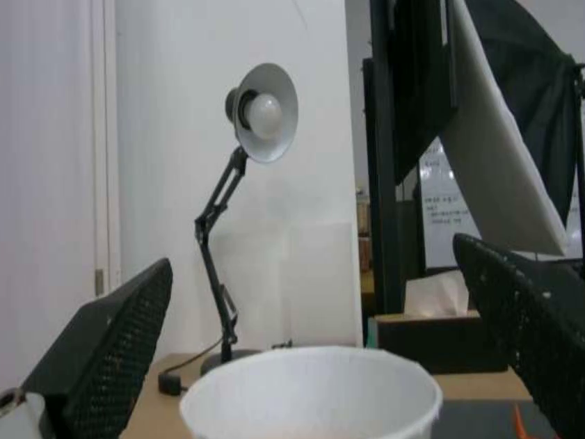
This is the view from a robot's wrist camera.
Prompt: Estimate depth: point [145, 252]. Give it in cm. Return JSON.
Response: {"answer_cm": 90.8}

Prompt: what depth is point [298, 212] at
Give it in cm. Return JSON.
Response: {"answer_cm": 85.4}

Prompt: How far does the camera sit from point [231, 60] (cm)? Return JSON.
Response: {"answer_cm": 87.7}

